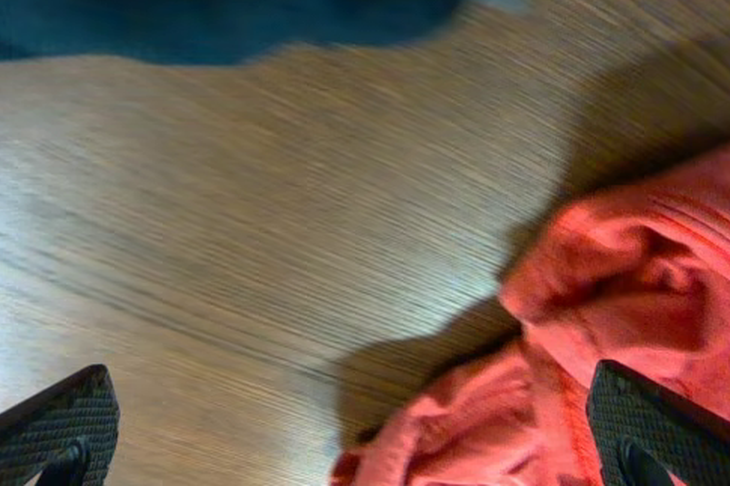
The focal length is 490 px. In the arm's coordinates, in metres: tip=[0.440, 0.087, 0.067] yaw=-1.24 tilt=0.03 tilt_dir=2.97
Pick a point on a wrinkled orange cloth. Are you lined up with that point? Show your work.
Wrinkled orange cloth: at (675, 277)
Spot straight below the gripper: (357, 212)
Gap right in the image: about 0.096 m
Gap up in the image: about -0.010 m
Image right, in the arm's axes = (cos(yaw), sin(yaw)) = (cos(-1.24), sin(-1.24)) = (0.325, -0.946)
Image up, in the arm's axes = (-sin(yaw), cos(yaw)) = (0.946, 0.325)
Move = gap right * image right + gap up * image up = 0.096 * (0.325, -0.946) + (-0.010) * (0.946, 0.325) = (0.022, -0.094) m
Target = tip + move = (0.440, 0.087) + (0.022, -0.094) = (0.462, -0.007) m
Length of the move = sqrt(0.022^2 + (-0.094)^2) = 0.097 m
Lined up (within 0.02 m)? 0.097 >= 0.02, so no
